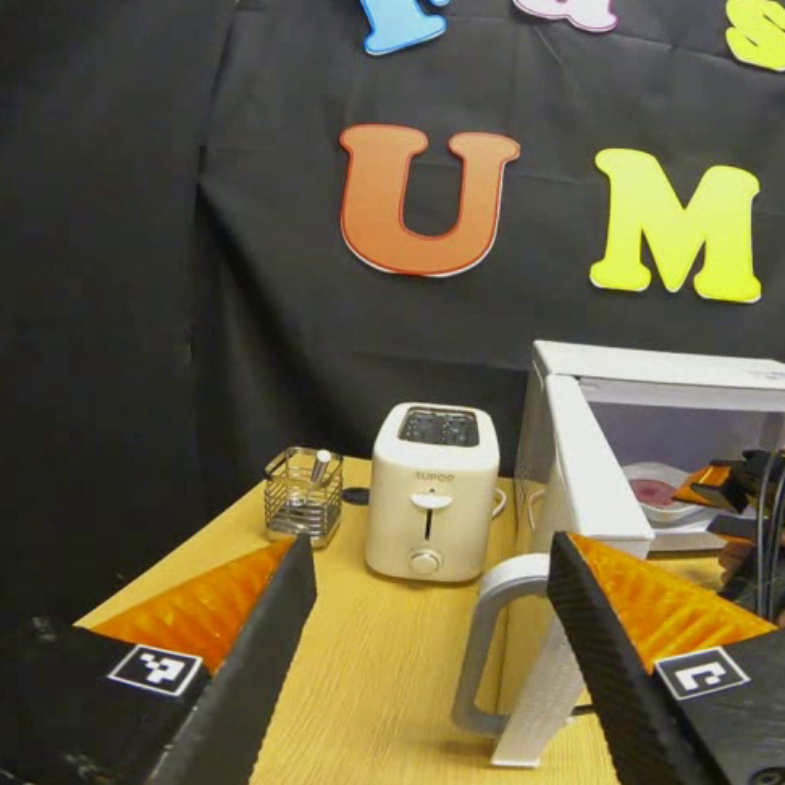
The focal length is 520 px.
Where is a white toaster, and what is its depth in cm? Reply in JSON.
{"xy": [438, 444], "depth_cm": 46.3}
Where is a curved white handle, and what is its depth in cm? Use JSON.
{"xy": [517, 577], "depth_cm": 18.2}
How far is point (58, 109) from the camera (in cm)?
49.3
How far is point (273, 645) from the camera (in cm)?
9.8
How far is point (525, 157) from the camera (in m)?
0.84
